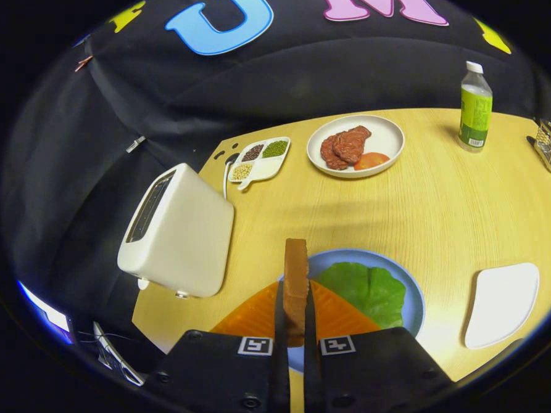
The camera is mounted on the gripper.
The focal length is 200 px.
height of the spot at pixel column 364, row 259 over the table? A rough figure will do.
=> 2 cm
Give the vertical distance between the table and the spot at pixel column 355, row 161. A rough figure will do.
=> 2 cm
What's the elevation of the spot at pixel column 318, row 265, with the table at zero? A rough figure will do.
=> 2 cm
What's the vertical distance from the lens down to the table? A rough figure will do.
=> 26 cm
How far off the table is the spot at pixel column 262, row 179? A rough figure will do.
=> 0 cm
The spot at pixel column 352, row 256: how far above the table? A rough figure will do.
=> 2 cm
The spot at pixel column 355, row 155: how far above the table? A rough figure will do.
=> 3 cm
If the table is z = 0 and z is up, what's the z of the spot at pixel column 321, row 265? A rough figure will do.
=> 2 cm
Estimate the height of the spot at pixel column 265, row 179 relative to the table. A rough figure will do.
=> 0 cm
